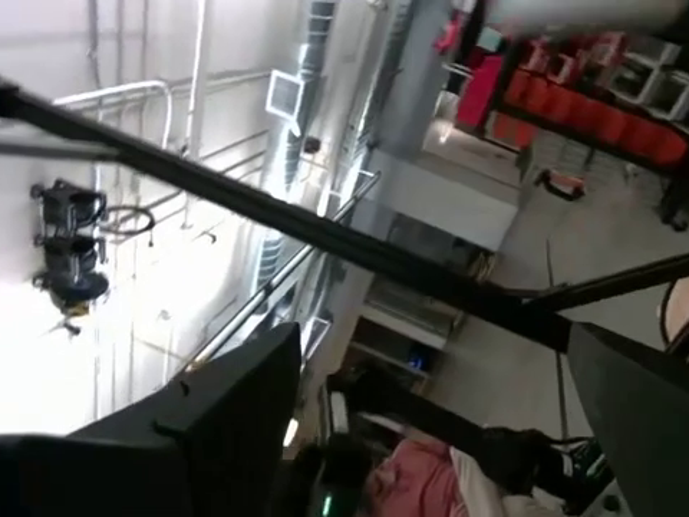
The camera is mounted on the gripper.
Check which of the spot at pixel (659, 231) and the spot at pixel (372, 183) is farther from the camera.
the spot at pixel (372, 183)

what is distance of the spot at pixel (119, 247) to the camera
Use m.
about 3.2 m

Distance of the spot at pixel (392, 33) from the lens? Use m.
about 4.8 m

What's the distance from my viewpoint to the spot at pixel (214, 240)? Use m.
about 4.3 m

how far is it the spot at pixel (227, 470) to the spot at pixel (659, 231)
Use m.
about 2.9 m

